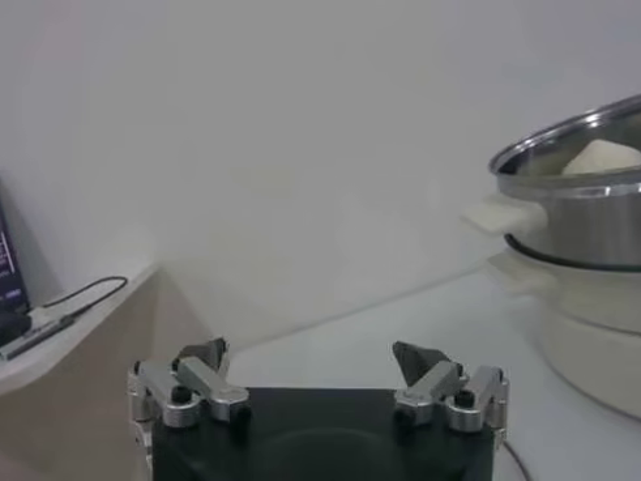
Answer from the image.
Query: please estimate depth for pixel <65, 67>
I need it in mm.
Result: Its depth is about 648 mm.
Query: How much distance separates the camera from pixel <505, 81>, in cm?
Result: About 65.9 cm from the camera.
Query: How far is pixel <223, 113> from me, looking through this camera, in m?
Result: Roughly 0.668 m.
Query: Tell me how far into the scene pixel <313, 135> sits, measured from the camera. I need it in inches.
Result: It's about 26.7 in away.
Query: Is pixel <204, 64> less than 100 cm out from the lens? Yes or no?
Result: yes
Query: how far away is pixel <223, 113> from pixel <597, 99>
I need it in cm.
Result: They're about 56.5 cm apart.
